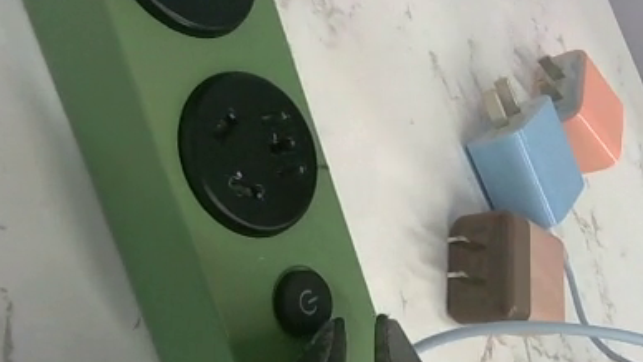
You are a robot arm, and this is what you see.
Prompt: If this image is rotated 90 degrees counterclockwise, would the plug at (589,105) end up above or below the gripper?
Response: above

Prompt: To tow the socket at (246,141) farther from the plug, which way should the robot drag it, right or left?
Response: left

Prompt: If the only one of the socket and the plug left unmoved is the one nearest the lens, is the socket left unmoved?
Response: yes

